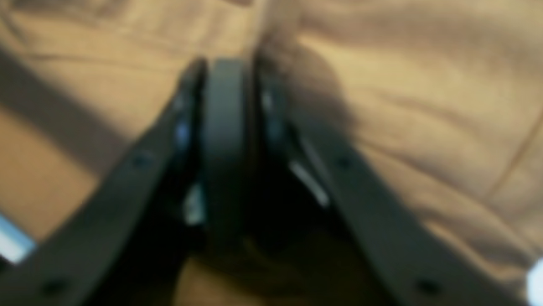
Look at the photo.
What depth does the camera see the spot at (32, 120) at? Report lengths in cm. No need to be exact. The depth is 15 cm.
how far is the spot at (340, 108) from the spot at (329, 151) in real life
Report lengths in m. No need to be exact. It comes to 0.06 m.
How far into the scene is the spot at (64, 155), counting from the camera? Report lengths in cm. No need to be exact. 15 cm or so.
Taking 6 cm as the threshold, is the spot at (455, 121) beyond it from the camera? Yes
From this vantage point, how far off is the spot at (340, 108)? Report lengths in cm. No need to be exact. That's 14 cm.
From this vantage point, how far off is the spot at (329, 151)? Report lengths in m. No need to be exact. Approximately 0.09 m.
